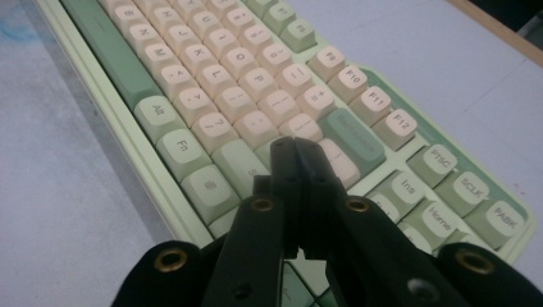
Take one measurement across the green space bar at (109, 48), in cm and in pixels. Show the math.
Physical size ≈ 1.7 cm
Edges: (97, 57), (123, 39)
Size in pixels = √((123 − 97)² + (57 − 39)²) = 32 px
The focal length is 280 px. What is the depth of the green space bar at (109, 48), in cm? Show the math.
Distance from the camera = focal length × physical size / size in pixels = 280 × 1.7 / 32 = 14.9 cm
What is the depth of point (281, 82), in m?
0.16
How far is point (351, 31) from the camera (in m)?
0.26
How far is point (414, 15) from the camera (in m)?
0.30
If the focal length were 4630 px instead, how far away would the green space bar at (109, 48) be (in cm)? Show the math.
Distance from the camera = focal length × physical size / size in pixels = 4630 × 1.7 / 32 = 246.0 cm
